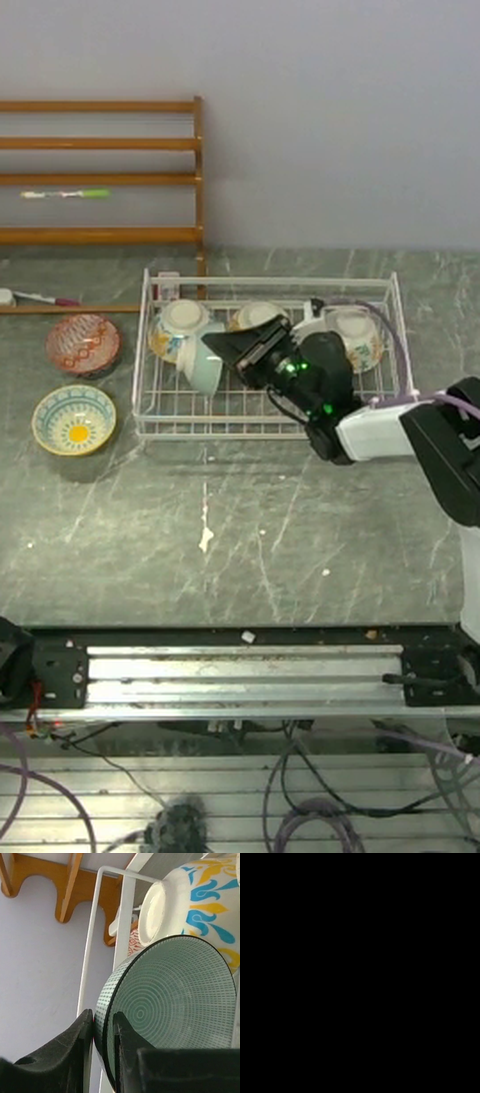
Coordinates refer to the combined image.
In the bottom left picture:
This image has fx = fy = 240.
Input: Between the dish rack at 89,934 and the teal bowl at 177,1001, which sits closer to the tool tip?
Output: the teal bowl
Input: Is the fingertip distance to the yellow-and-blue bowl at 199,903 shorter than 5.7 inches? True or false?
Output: true
